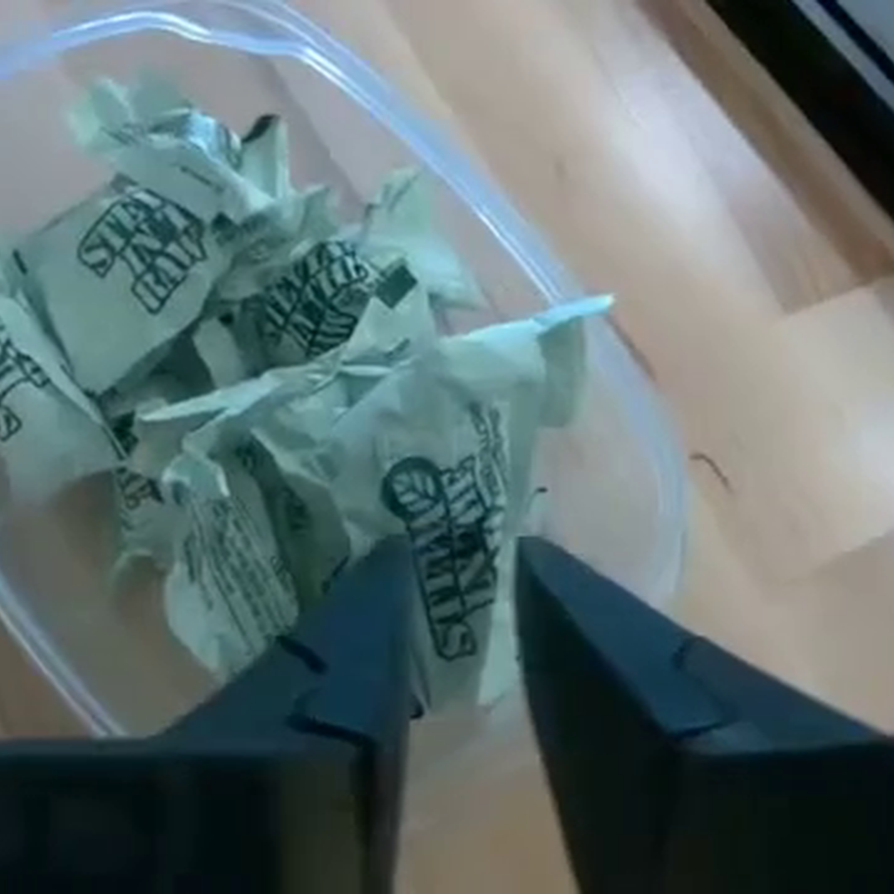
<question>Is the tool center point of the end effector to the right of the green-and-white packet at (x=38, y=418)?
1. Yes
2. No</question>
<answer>1.</answer>
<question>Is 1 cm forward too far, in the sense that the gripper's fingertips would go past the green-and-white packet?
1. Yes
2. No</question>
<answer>2.</answer>
